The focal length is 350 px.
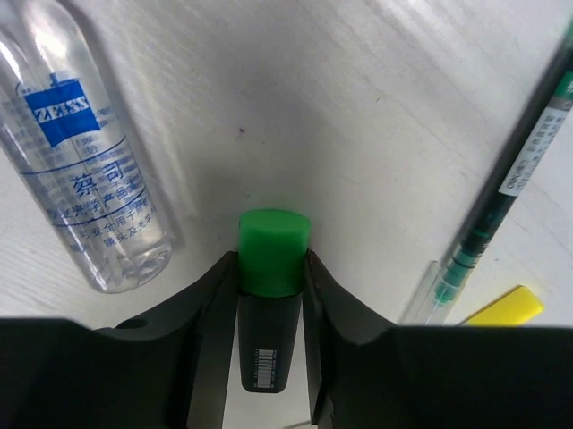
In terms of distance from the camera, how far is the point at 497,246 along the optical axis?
14.3 cm

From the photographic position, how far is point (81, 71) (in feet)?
0.304

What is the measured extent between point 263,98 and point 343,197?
4.6cm

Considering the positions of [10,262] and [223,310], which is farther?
[10,262]

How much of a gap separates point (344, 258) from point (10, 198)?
0.445 ft

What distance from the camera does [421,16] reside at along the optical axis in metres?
0.100

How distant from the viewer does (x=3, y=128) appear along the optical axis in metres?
0.091

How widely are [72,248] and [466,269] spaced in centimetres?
14.4

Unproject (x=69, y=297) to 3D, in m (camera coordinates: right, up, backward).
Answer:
(-0.104, -0.037, -0.165)

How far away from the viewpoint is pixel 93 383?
39mm

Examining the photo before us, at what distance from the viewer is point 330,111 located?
0.115 meters

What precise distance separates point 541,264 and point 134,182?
6.49 inches

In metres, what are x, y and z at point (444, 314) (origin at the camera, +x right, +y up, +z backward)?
(0.075, -0.045, -0.165)

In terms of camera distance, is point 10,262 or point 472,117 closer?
point 472,117

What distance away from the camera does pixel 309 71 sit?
4.27 inches

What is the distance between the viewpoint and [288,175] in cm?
12.8

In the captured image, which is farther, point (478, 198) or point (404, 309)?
point (404, 309)
